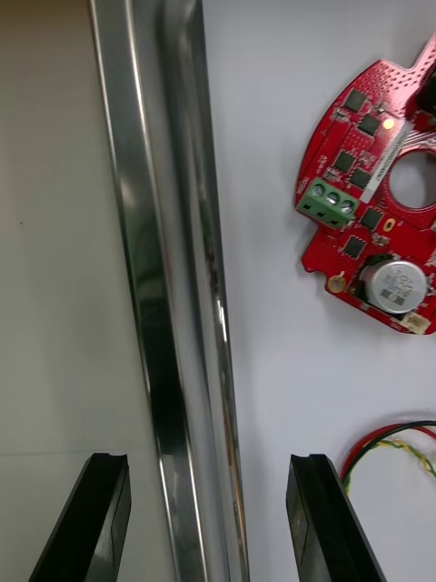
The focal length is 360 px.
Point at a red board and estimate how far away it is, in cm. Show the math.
Position in the image: (377, 199)
Endpoints: (365, 69), (365, 313)
Size in pixels = 313 − 69 = 244 px
Physical size ≈ 7.9 cm
Depth = focal length × physical size ÷ size in pixels = 360 × 7.9 ÷ 244 = 11.7 cm
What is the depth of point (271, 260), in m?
0.128
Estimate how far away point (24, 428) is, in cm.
14.5
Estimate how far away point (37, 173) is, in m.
0.125
